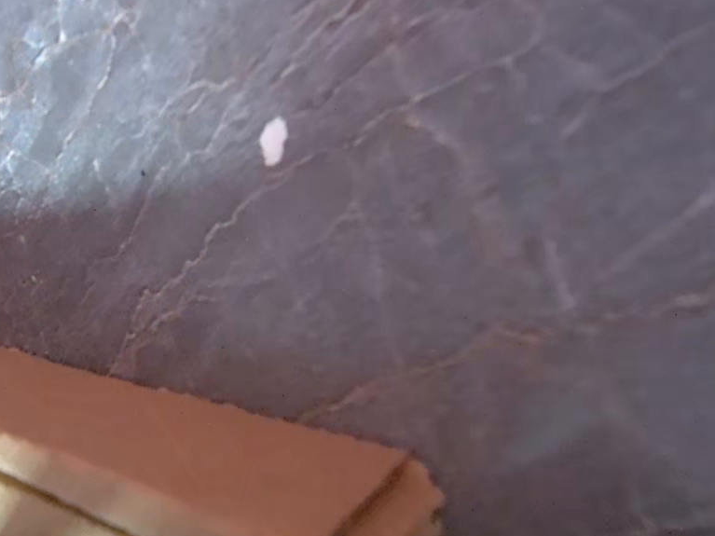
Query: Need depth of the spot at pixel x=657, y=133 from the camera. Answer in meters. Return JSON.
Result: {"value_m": 0.094}
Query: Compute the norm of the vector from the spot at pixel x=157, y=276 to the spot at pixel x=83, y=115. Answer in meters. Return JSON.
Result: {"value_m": 0.037}
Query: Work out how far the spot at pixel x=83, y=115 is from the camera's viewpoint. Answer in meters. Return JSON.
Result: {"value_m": 0.125}
